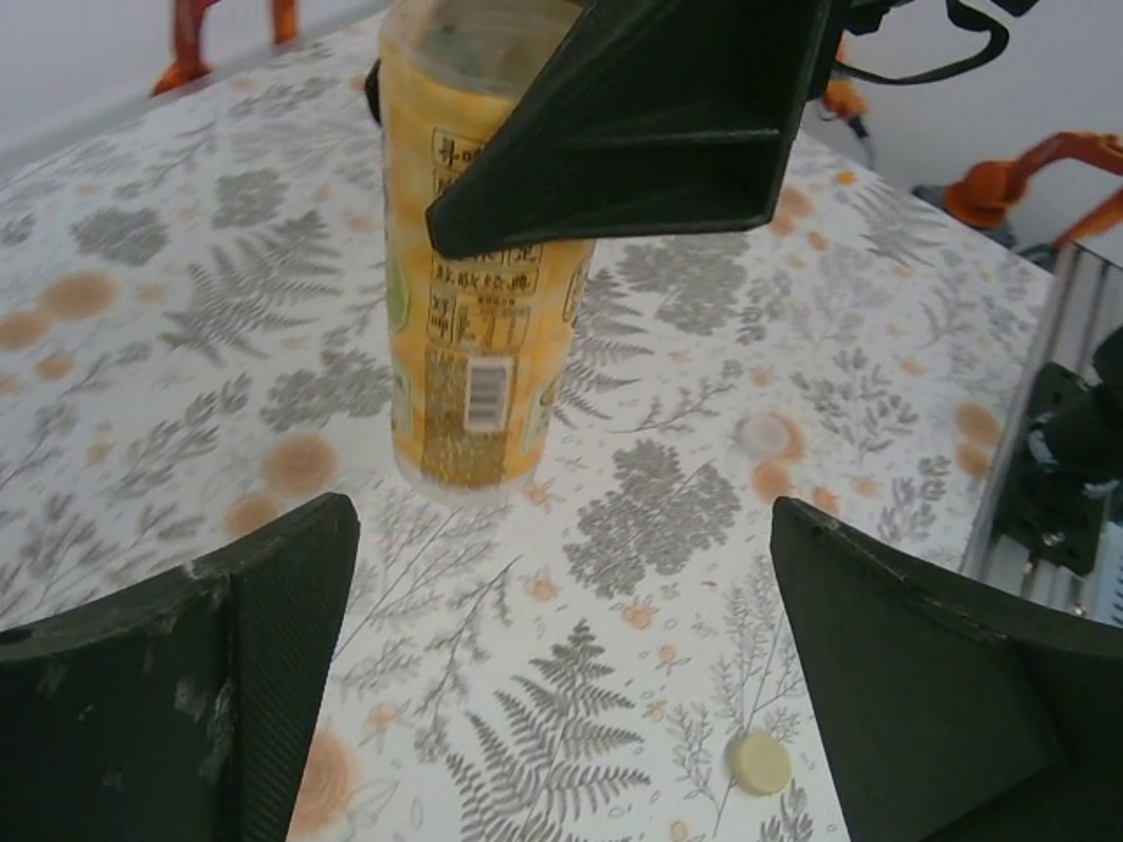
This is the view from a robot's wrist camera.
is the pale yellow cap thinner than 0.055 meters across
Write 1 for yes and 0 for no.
1
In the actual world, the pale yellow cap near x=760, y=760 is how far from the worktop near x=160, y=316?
0.456 meters.
